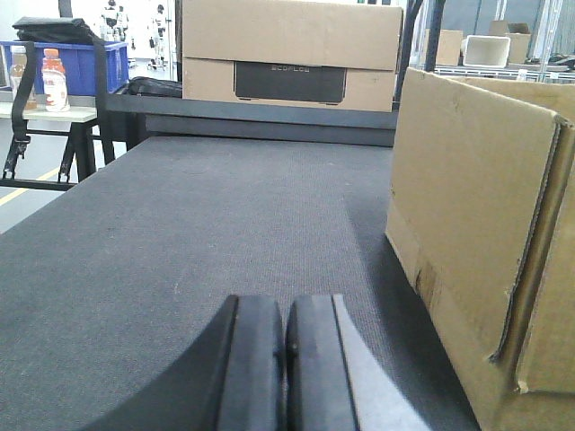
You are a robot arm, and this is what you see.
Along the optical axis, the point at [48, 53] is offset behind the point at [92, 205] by 660 millimeters.
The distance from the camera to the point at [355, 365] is 77 millimeters.
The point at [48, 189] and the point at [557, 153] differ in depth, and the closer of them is the point at [557, 153].
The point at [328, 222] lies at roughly 580 millimeters from the camera.
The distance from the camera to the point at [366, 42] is 923 millimeters.
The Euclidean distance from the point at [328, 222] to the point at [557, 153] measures 378 millimeters.
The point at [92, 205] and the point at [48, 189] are 863 millimeters apart.
